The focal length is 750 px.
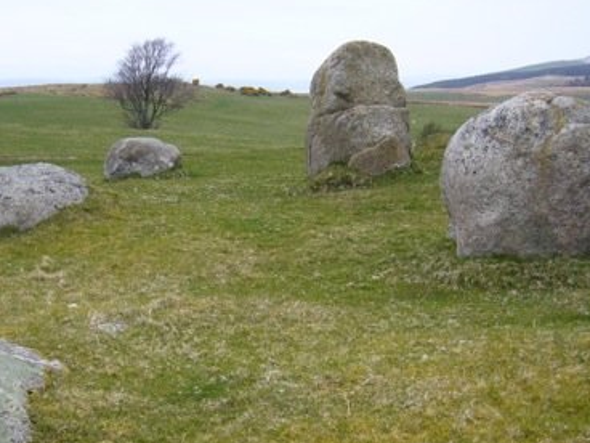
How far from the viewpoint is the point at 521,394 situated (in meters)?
7.29

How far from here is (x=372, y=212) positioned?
17926 mm

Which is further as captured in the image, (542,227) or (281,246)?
(281,246)

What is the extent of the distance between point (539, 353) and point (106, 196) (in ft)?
41.5

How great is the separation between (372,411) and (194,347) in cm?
310

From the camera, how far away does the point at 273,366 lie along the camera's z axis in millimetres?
8854

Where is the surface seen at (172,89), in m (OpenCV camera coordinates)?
(-9.27, -9.96, 57.03)

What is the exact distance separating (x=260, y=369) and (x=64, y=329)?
299 centimetres

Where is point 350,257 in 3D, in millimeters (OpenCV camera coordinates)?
(1015, 672, 14033)

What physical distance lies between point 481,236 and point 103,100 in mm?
70867

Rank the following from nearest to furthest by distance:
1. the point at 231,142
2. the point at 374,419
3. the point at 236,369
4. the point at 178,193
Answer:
the point at 374,419 < the point at 236,369 < the point at 178,193 < the point at 231,142

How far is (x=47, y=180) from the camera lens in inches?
672

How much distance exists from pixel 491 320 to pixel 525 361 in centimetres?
210

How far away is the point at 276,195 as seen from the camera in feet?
69.2

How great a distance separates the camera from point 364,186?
68.6 ft

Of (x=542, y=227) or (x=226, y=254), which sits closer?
(x=542, y=227)

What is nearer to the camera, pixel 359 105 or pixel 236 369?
pixel 236 369

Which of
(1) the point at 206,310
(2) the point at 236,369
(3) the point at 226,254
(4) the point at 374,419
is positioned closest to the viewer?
(4) the point at 374,419

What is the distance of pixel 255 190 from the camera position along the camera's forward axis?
22039 mm

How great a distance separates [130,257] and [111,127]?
4483 cm

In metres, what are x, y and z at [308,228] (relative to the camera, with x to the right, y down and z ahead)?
(0.29, 0.16, 16.62)

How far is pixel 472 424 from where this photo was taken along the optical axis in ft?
22.0

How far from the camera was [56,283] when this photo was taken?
41.9 ft
